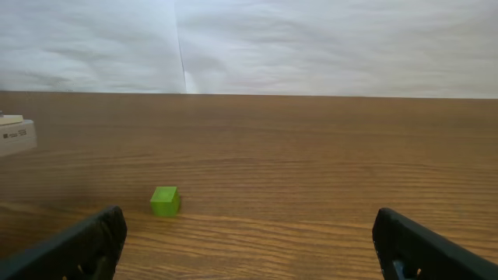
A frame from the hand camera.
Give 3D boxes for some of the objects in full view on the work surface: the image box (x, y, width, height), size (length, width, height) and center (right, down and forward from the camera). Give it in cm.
green cube: [150, 187, 30, 29], [2.9, 2.4, 2.6], [-10.3, 7.9, 31.9] cm

